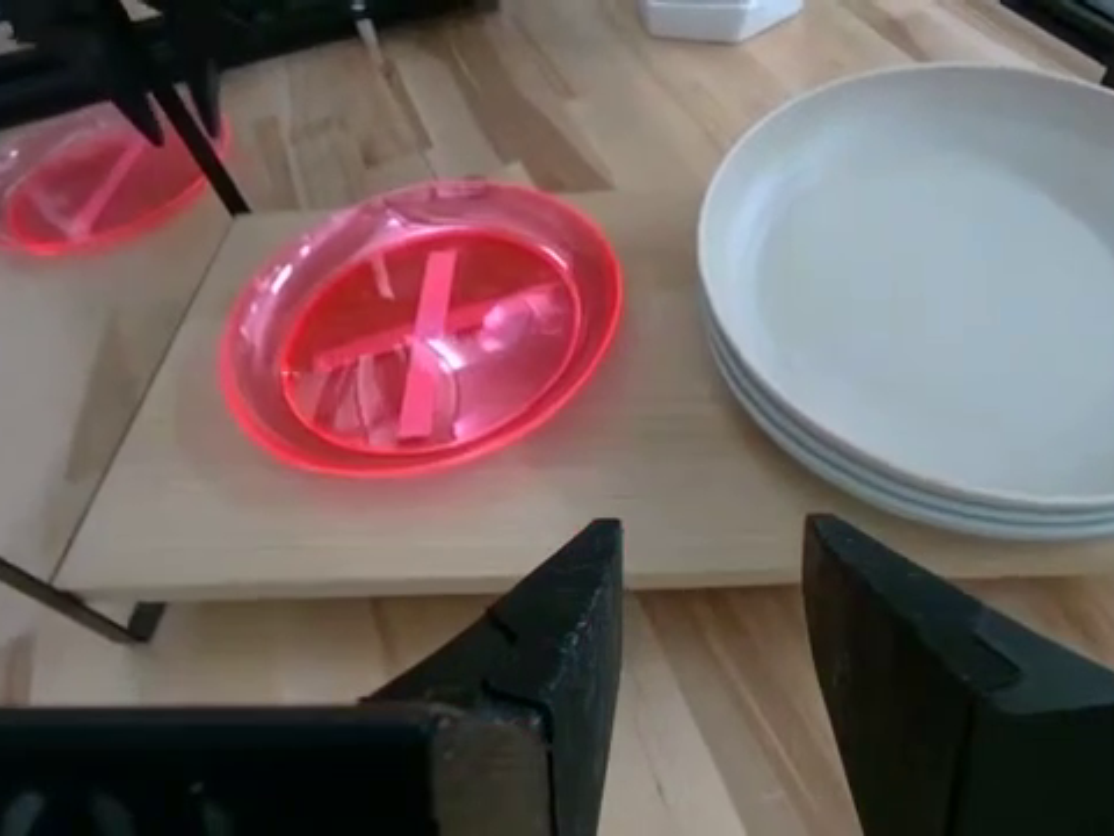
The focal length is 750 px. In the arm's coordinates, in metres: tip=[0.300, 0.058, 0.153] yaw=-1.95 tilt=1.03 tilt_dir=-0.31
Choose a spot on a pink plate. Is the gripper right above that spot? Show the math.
Pink plate: pixel (423, 328)
Going straight down, the gripper lands at: (733, 799)
Offset right in the picture ≈ -0.113 m
Offset up in the picture ≈ 0.166 m
Picture right, in the arm's axes = (cos(yaw), sin(yaw)) = (cos(-1.95), sin(-1.95)) = (-0.370, -0.929)
Picture up, in the arm's axes = (-sin(yaw), cos(yaw)) = (0.929, -0.370)
Move = offset right · picture right + offset up · picture up = -0.113 · (-0.370, -0.929) + 0.166 · (0.929, -0.370) = (0.196, 0.044) m
Target = tip + move = (0.300, 0.058) + (0.196, 0.044) = (0.496, 0.102) m
Distance to move = √(0.196² + 0.044²) = 0.201 m
Lined up (within 0.02 m)? 0.201 ≥ 0.02, so no
